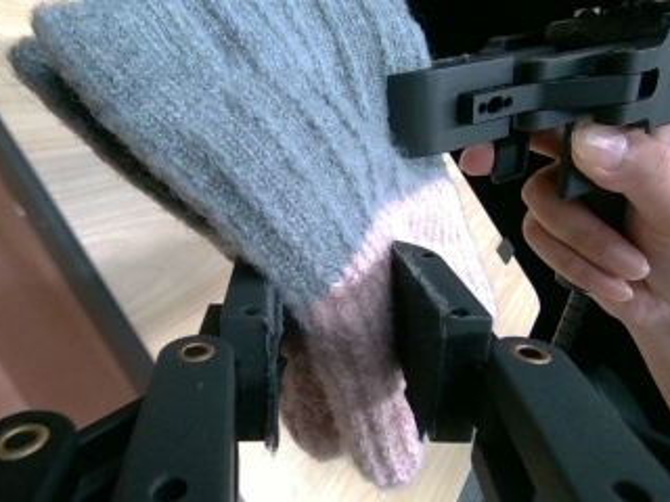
Depth reading at the spot at pixel column 463, row 262? I need it in centimetres.
13.1 centimetres.
Depth reading at the spot at pixel column 30, row 262? I need it in centimetres.
13.2 centimetres.
Depth reading at the spot at pixel column 254, row 193? I need it in centimetres.
9.7 centimetres.
Depth reading at the spot at pixel column 289, row 314? I need it in centimetres.
9.3 centimetres.
Depth reading at the spot at pixel column 417, row 316? I need it in centimetres.
8.5 centimetres.
Depth reading at the spot at pixel column 287, row 358? I need it in centimetres.
9.4 centimetres.
